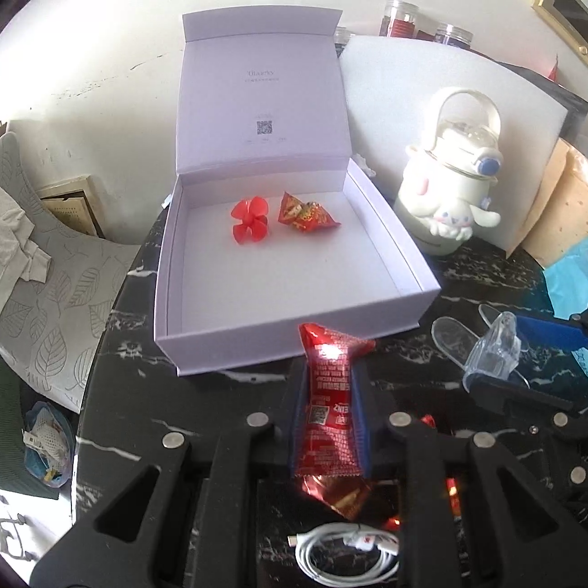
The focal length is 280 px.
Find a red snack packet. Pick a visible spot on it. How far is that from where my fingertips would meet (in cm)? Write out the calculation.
Where the fingertips would meet: at (328, 362), depth ≈ 13.1 cm
Red snack packet: at (309, 217), depth ≈ 29.8 cm
Ahead = object depth - fingertip depth = 29.8 - 13.1 = 16.7 cm
Right of the fingertips ≈ -2.1 cm
Down from the fingertips ≈ -11.5 cm
Total distance = sqrt(ahead^2 + right^2 + down^2) = sqrt(16.7^2 + (-2.1)^2 + (-11.5)^2) = 20.4 cm
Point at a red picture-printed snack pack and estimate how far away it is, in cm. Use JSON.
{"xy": [326, 450], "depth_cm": 10.5}
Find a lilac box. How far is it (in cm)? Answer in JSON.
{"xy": [261, 111], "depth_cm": 29.0}
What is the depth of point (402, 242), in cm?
26.1
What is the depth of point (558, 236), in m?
0.302
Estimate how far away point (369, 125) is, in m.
0.327
